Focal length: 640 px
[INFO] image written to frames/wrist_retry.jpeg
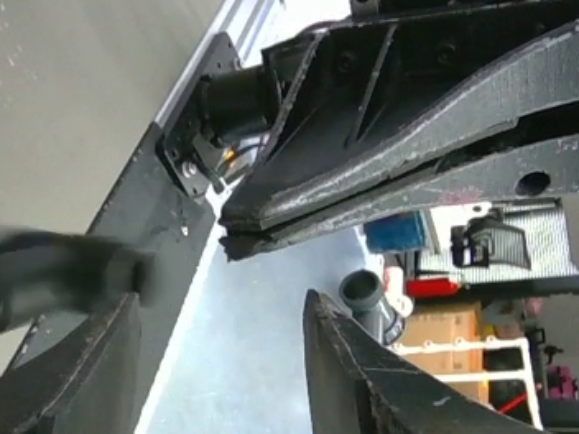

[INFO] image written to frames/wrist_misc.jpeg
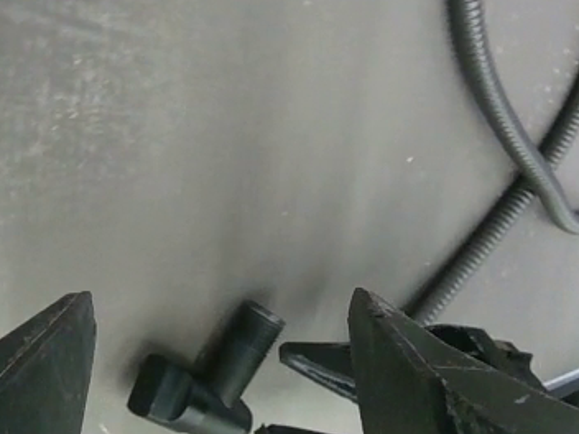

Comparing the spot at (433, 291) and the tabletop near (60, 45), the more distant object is the spot at (433, 291).
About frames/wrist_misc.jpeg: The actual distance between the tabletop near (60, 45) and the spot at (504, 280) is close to 34.7 centimeters.
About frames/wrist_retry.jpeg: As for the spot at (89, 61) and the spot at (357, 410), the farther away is the spot at (89, 61).
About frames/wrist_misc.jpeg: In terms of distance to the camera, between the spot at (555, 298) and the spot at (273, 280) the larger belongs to the spot at (555, 298).
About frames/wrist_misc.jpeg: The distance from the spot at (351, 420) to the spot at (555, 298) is 22.2 centimeters.
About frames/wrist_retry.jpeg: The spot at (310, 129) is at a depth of 18.0 centimeters.
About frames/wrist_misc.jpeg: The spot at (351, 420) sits 38.0 centimeters from the camera.
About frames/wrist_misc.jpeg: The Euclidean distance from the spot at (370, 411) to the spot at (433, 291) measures 26.0 centimeters.
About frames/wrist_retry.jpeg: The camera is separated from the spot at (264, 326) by 65.4 centimeters.
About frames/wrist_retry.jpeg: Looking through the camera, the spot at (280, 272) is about 71.6 centimeters away.
